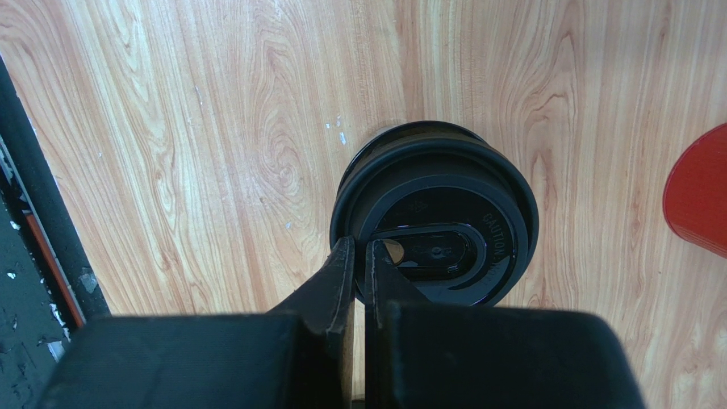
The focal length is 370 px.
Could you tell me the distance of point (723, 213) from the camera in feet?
0.819

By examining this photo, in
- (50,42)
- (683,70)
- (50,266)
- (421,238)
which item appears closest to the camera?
(421,238)

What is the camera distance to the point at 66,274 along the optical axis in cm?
30.3

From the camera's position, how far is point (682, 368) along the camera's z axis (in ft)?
1.166

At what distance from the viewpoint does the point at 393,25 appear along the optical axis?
24.2cm

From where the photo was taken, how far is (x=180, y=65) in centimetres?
24.3

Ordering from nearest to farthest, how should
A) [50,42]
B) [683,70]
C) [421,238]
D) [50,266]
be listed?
[421,238]
[50,42]
[683,70]
[50,266]

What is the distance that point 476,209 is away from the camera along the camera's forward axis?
0.144 metres

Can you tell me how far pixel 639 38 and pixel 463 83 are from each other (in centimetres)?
12.5

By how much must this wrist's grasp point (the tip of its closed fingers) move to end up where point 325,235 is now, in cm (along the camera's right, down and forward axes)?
(-2.6, 0.8, 14.0)

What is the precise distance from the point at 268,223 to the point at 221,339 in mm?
257

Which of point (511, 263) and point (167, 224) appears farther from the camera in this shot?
point (167, 224)

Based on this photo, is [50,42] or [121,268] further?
[121,268]

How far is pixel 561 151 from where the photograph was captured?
276 millimetres

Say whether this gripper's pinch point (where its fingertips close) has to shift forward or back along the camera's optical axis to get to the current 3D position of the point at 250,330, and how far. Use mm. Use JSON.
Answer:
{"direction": "back", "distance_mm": 116}

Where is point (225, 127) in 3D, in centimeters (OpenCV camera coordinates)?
(-9.4, -5.3, 25.8)

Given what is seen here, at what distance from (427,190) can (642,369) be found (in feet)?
1.206

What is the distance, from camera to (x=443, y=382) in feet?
0.099

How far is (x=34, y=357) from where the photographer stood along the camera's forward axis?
1.008ft

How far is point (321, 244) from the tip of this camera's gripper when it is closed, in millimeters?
146

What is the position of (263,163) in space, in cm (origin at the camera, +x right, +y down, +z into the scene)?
(-7.0, -2.9, 26.7)

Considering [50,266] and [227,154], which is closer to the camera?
[227,154]

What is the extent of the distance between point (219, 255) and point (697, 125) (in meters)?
0.381

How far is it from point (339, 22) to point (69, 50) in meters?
0.177

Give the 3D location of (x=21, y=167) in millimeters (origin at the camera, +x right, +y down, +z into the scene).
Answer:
(-246, -26, 264)

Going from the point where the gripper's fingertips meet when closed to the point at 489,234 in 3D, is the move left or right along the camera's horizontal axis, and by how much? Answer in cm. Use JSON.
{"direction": "right", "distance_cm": 5.4}
